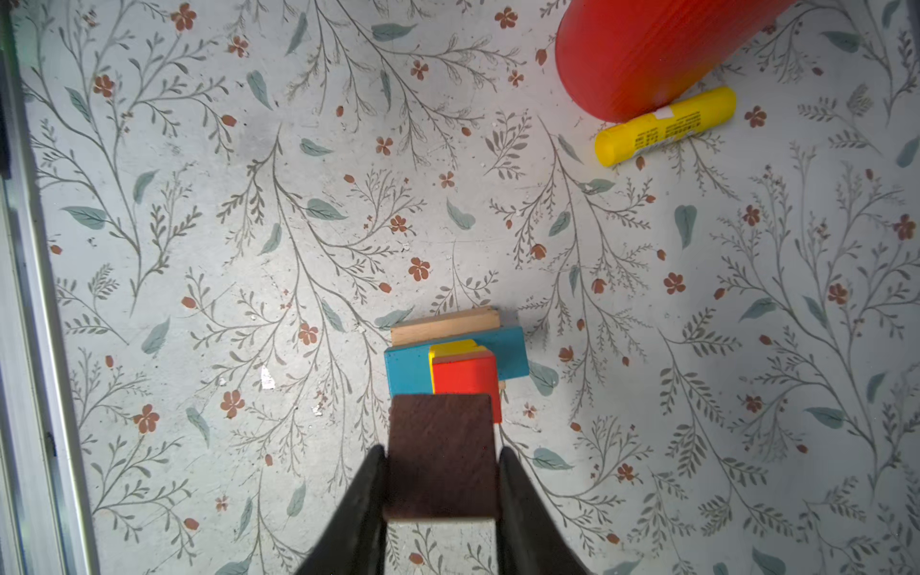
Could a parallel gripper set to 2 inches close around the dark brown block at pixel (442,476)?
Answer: Yes
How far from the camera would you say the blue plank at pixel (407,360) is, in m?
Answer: About 0.203 metres.
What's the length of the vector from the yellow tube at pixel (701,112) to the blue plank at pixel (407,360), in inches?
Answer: approx 10.4 inches
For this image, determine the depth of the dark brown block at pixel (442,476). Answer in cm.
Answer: It's roughly 8.8 centimetres from the lens.
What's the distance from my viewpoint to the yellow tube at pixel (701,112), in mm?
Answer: Its depth is about 232 millimetres.
